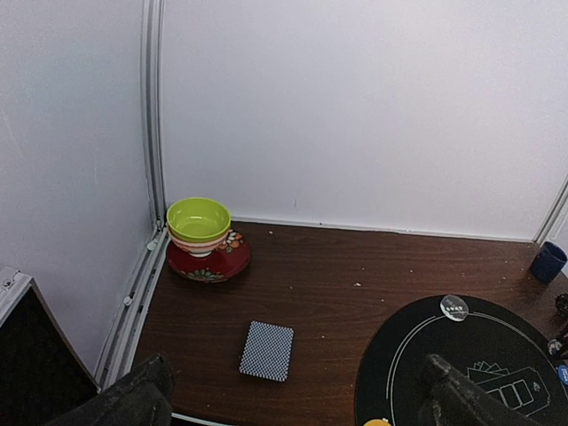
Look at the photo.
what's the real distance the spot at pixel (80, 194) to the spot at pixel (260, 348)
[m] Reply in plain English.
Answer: A string stretched from the spot at pixel (80, 194) to the spot at pixel (260, 348) would measure 0.318 m.
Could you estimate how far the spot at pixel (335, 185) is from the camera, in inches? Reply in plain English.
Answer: In this image, the depth of the spot at pixel (335, 185) is roughly 25.2 in.
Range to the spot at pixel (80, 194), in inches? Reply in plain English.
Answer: From where the picture was taken, the spot at pixel (80, 194) is about 12.6 in away.
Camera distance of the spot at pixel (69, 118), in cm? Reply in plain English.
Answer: Relative to the camera, the spot at pixel (69, 118) sits at a depth of 27.2 cm.
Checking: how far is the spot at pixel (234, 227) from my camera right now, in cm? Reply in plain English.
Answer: The spot at pixel (234, 227) is at a depth of 62.5 cm.
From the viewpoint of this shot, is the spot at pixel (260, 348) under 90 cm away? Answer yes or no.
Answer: Yes
